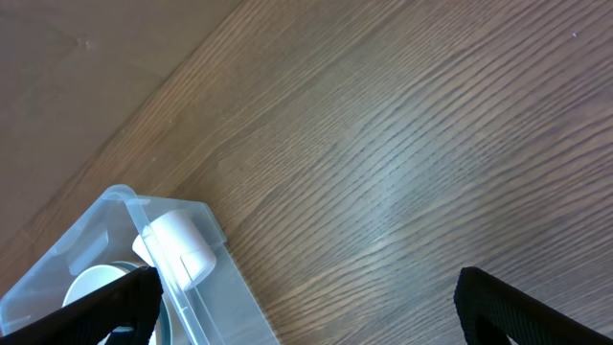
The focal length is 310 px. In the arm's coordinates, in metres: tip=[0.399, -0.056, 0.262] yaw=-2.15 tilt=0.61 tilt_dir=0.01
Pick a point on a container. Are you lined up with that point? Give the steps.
Container: at (222, 317)
Going straight down, the gripper lands at: (394, 217)
Error right in the image ≈ -0.185 m
Error up in the image ≈ -0.115 m
Image right, in the arm's axes = (cos(yaw), sin(yaw)) = (cos(-2.15), sin(-2.15)) = (-0.547, -0.837)
Image up, in the arm's axes = (-sin(yaw), cos(yaw)) = (0.837, -0.547)
Move = error right · image right + error up · image up = -0.185 · (-0.547, -0.837) + (-0.115) · (0.837, -0.547) = (0.005, 0.218) m
New position = tip + move = (0.399, -0.056) + (0.005, 0.218) = (0.404, 0.162) m
Length of the move = √(0.005² + 0.218²) = 0.218 m
Lined up (within 0.02 m)? 0.218 ≥ 0.02, so no
